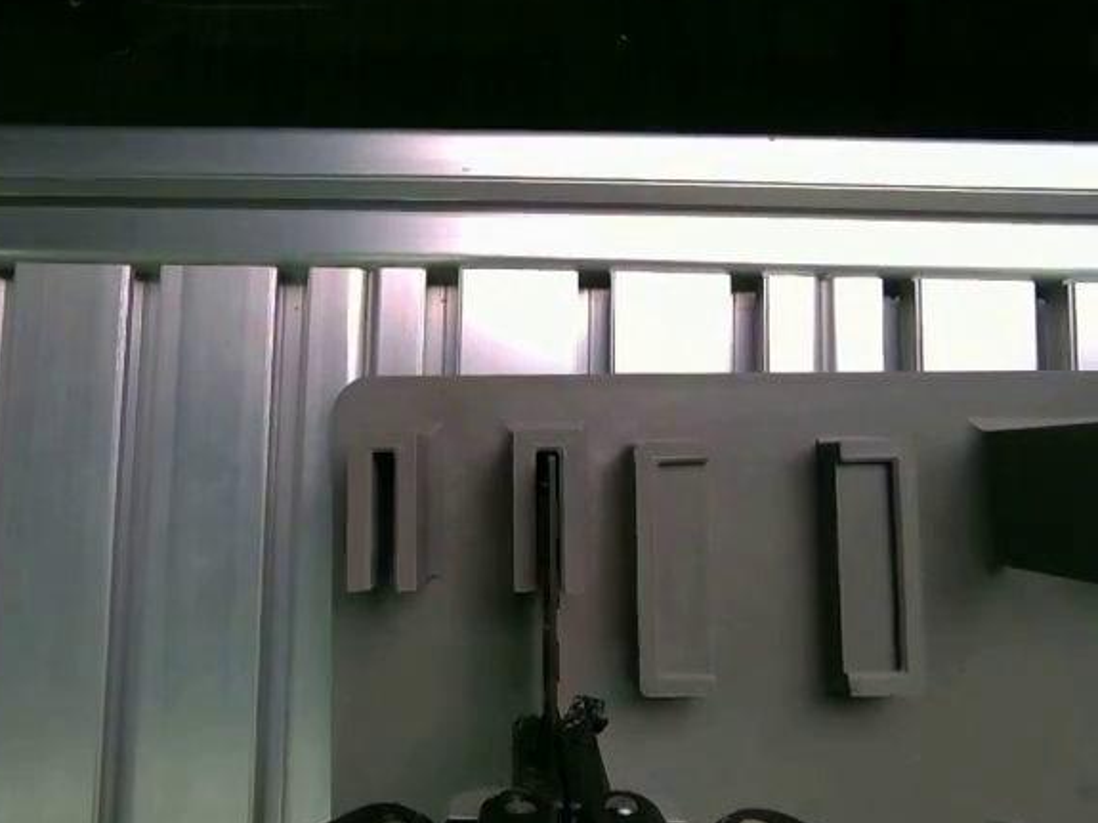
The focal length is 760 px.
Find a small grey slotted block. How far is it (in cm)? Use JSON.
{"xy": [867, 487], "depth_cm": 17.7}
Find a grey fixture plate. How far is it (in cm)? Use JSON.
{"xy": [783, 562], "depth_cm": 18.4}
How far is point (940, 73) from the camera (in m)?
0.835
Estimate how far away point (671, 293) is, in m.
0.195
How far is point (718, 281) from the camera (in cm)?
19.5
